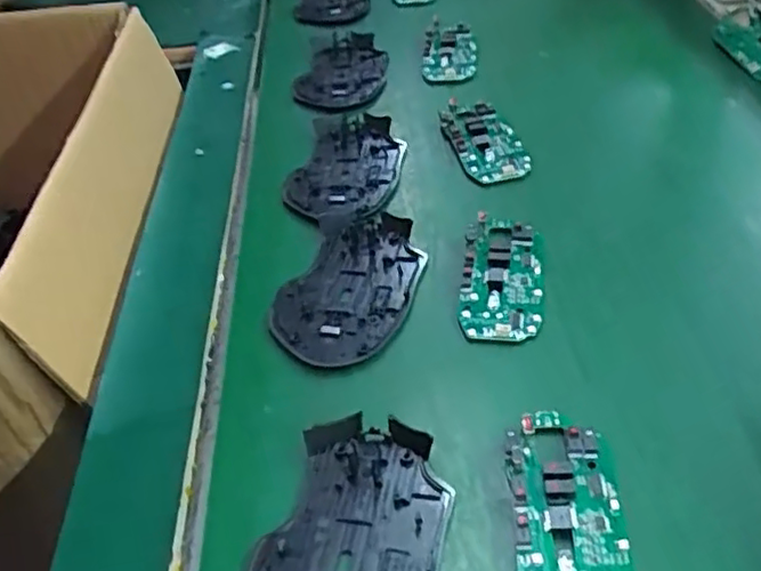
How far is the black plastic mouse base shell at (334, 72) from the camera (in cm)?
58.8
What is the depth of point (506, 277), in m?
0.39
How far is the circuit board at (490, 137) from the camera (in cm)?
50.6
